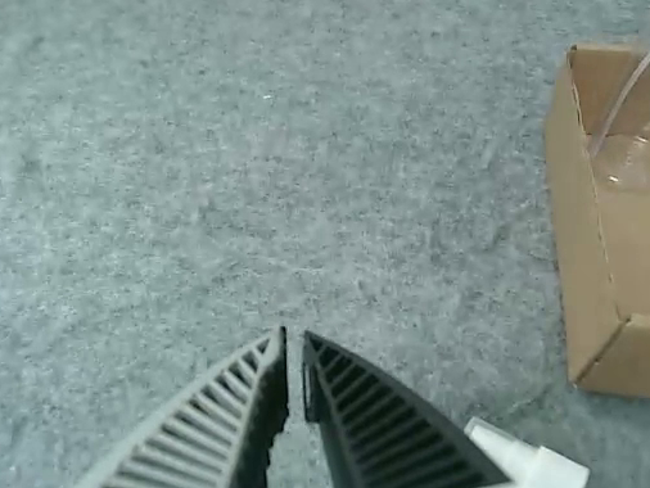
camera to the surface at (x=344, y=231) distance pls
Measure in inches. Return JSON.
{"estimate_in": 11.1}
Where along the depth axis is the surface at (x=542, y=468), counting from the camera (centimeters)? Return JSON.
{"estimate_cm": 19.2}
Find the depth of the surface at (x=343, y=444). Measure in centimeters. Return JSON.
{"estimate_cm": 9.4}
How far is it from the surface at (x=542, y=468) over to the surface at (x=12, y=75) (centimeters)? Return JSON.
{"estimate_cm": 33.6}
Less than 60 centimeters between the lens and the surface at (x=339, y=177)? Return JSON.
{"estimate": true}
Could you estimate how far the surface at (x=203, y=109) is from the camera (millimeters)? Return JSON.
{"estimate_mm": 330}
